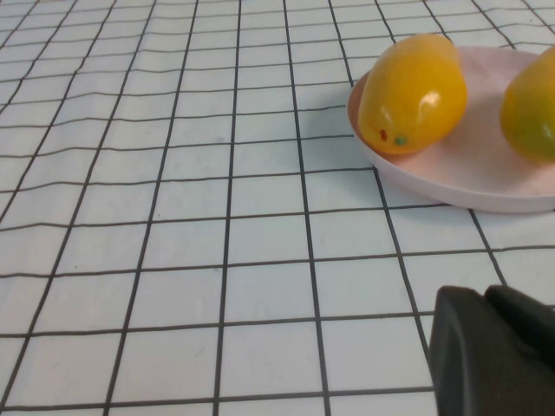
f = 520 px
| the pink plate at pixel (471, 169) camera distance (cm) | 33.6 |
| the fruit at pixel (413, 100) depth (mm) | 305 |
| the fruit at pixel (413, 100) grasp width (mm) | 64 |
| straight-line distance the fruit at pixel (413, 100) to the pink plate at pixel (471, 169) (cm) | 6.6 |
